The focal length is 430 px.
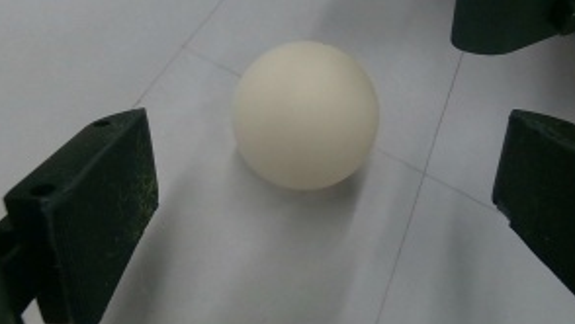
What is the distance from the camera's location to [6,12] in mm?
136

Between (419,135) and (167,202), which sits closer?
(167,202)

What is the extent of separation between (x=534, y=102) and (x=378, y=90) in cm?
7.1

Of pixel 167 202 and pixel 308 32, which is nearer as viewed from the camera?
pixel 167 202

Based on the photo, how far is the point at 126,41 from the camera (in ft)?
0.46

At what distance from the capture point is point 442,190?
0.468 ft

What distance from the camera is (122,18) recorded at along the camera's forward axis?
0.14 m

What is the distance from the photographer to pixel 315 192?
132 millimetres

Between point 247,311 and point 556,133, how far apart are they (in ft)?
0.27

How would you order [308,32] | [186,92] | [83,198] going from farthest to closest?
[308,32] > [186,92] > [83,198]

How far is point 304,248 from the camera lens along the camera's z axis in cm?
12.2

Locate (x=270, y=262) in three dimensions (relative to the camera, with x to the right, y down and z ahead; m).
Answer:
(-0.005, 0.028, 0.118)

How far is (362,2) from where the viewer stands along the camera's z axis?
0.583ft

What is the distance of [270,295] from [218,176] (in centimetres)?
3.8

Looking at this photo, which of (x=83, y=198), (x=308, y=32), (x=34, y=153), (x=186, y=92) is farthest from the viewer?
(x=308, y=32)

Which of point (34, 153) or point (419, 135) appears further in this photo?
point (419, 135)

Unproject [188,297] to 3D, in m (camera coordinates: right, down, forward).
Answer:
(-0.025, 0.035, 0.109)

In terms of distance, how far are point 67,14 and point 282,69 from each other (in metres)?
0.09

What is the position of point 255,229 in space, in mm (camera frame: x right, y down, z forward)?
(-9, 19, 122)

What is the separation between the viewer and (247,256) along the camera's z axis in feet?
0.39

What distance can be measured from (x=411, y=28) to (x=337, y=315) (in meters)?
0.12

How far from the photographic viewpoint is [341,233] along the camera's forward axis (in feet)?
0.42

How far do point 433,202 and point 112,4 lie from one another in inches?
5.03
